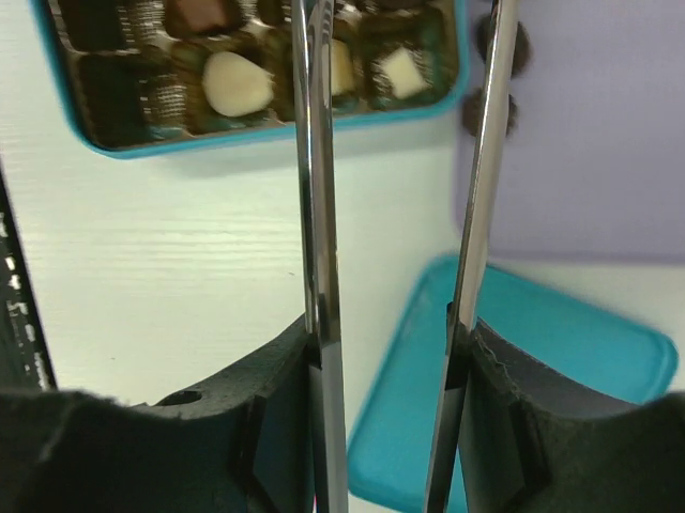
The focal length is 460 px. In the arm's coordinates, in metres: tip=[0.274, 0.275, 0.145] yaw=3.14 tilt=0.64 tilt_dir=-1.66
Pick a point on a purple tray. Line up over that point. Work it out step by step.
Purple tray: at (681, 95)
Spot straight below the gripper: (378, 229)
Error right in the image ≈ 0.175 m
Error up in the image ≈ 0.078 m
Image right, in the arm's axes = (cos(yaw), sin(yaw)) = (cos(3.14), sin(3.14)) = (-1.000, 0.002)
Image up, in the arm's axes = (-sin(yaw), cos(yaw)) = (-0.002, -1.000)
Move = error right × image right + error up × image up = 0.175 × (-1.000, 0.002) + 0.078 × (-0.002, -1.000) = (-0.175, -0.078) m
Goal = tip + move = (0.274, 0.275) + (-0.175, -0.078) = (0.099, 0.197) m
Distance to move = √((-0.175)² + (-0.078)²) = 0.192 m
Lined up before moving (within 0.02 m)? 0.192 ≥ 0.02, so no
